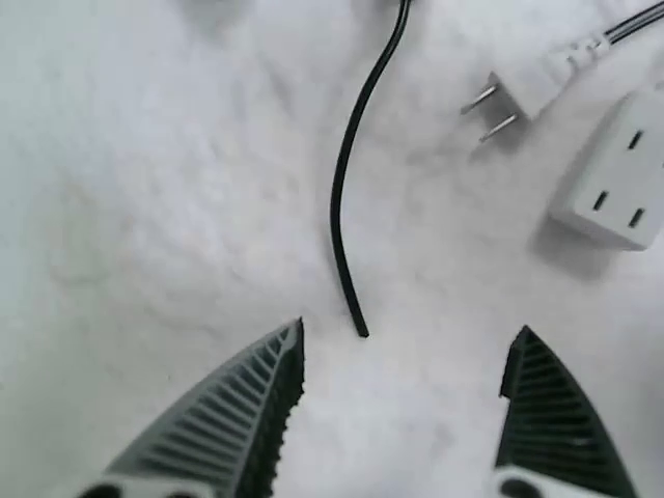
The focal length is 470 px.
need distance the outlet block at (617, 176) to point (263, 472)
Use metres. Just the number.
0.140
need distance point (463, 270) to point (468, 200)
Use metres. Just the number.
0.027
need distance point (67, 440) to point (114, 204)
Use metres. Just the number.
0.111
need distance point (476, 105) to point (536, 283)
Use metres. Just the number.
0.070
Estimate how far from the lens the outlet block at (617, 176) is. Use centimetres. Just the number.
15.3
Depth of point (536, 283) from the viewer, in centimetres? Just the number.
17.5
